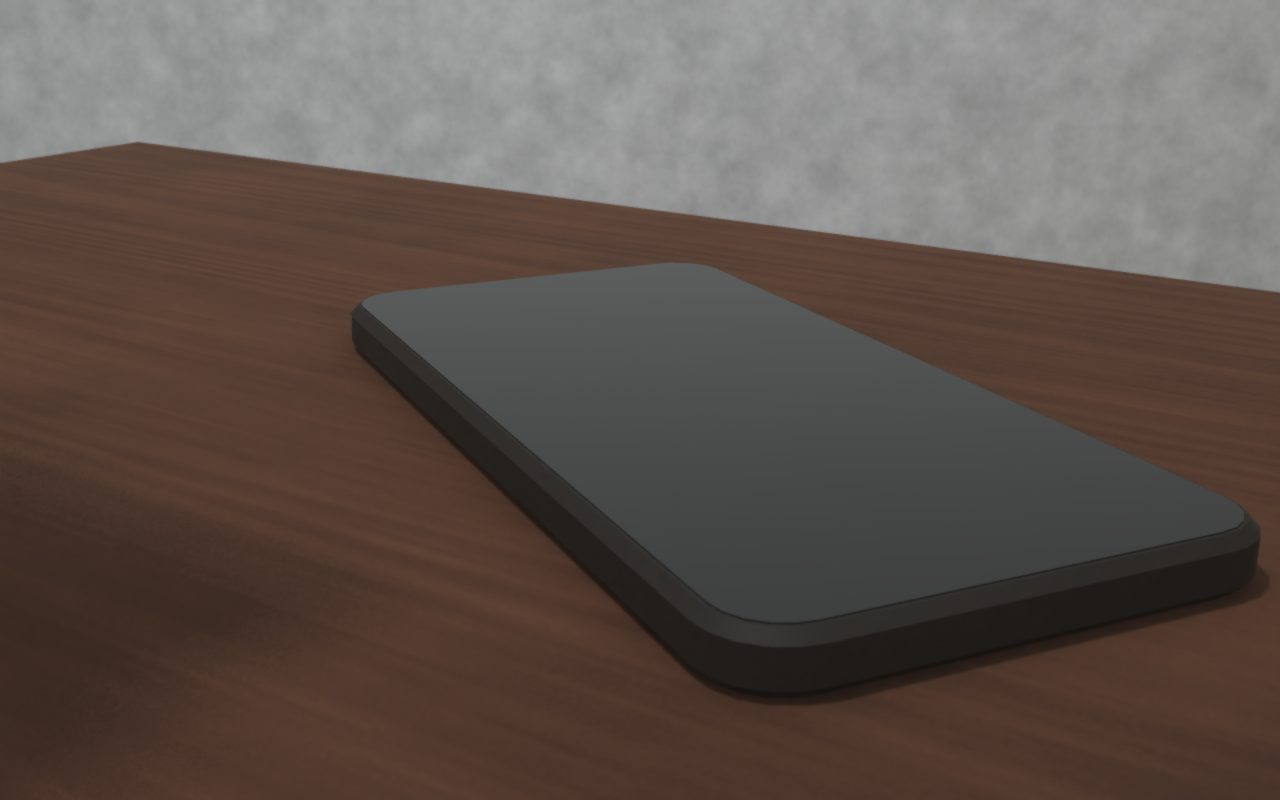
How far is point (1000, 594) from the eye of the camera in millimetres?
164

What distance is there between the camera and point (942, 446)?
8.08 inches

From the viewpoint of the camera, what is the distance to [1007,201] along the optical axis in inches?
87.39

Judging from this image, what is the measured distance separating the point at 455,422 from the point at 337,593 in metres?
0.049

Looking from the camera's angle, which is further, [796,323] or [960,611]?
[796,323]

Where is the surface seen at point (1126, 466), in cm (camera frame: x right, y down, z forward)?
(6.2, 0.8, 19.8)

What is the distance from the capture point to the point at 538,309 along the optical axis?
27.3 centimetres

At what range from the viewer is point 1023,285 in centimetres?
32.4

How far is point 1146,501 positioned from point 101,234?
0.890 feet

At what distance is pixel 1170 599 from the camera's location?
0.174 metres

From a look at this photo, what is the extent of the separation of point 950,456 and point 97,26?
7.511 feet

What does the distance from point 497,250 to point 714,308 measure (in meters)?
0.096

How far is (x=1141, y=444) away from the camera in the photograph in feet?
0.755

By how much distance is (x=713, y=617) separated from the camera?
15.8cm

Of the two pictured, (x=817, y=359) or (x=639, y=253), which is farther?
(x=639, y=253)

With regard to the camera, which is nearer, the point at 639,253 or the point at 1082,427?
the point at 1082,427

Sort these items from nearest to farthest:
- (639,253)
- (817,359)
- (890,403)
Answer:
(890,403) < (817,359) < (639,253)

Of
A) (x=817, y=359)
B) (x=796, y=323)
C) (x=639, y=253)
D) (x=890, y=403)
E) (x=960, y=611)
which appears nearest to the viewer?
(x=960, y=611)

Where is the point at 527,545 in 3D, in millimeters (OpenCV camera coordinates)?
(-14, 18, 195)

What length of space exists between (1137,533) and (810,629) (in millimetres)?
46

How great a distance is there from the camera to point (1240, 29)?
2.119 meters

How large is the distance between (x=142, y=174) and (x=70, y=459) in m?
0.248

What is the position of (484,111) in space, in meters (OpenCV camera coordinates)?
(-0.225, -0.417, 2.249)
